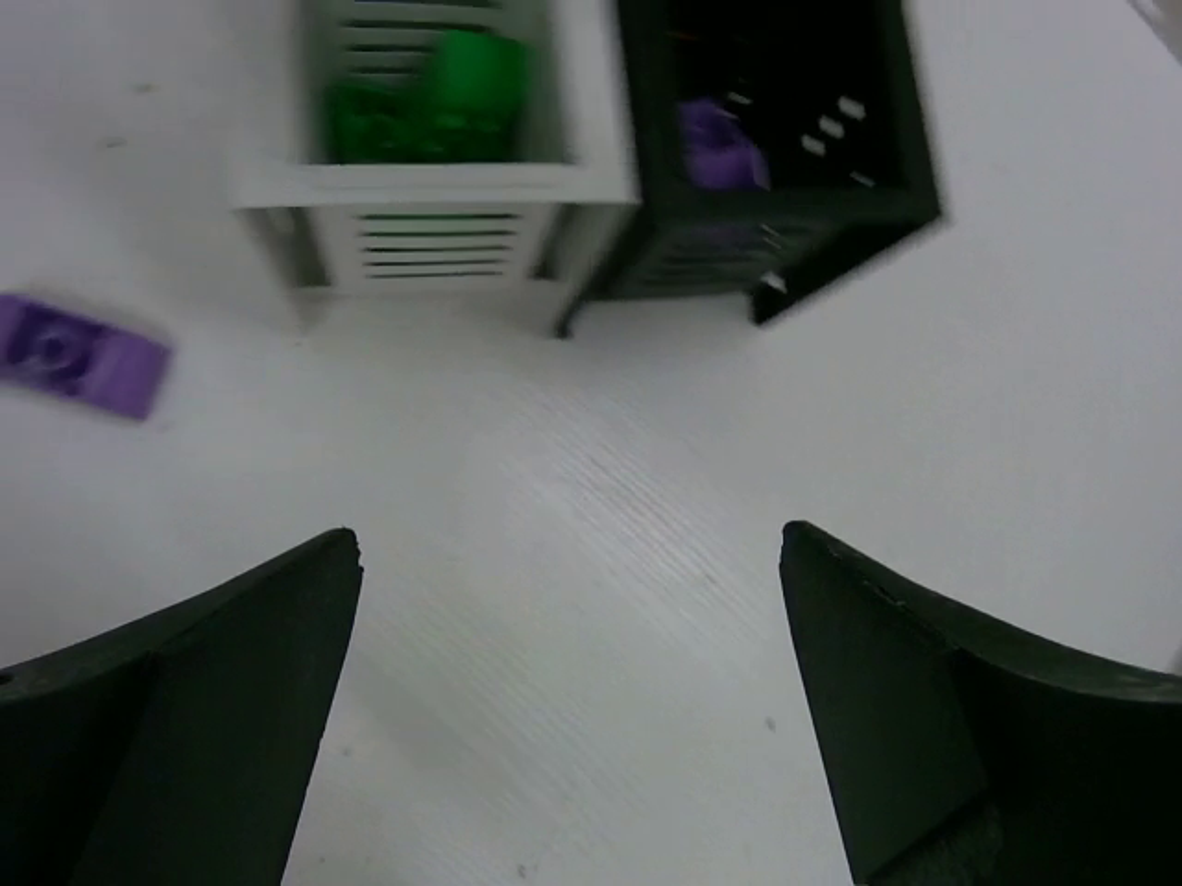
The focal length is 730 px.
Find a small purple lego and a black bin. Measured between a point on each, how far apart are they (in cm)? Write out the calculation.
Small purple lego: at (56, 351), depth ≈ 26.7 cm
Black bin: at (815, 78), depth ≈ 27.2 cm
Offset across the image ≈ 30.0 cm
Depth offset = 27.2 - 26.7 = 0.5 cm
Distance = √(offset across the image² + depth offset²) = √(30.0² + 0.5²) = 30.0 cm
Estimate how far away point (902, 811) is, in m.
0.092
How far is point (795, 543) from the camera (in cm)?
13.9
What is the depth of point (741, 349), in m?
0.358
